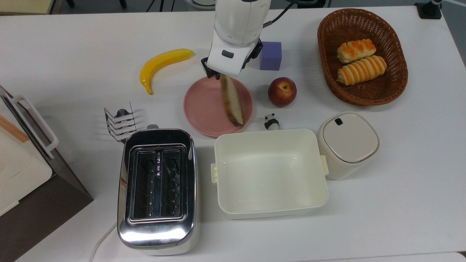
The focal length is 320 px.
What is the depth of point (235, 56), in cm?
58.4
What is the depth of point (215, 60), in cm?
58.5
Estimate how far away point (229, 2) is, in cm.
47.6
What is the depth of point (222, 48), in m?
0.58
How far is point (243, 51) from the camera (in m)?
0.58
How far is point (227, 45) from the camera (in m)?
0.58
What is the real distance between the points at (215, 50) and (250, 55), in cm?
19.1
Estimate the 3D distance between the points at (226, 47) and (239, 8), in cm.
11.2
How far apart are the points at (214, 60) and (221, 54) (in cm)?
1.5
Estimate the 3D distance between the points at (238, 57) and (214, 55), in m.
0.04
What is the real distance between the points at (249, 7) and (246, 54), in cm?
12.5
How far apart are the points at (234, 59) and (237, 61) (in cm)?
0.7
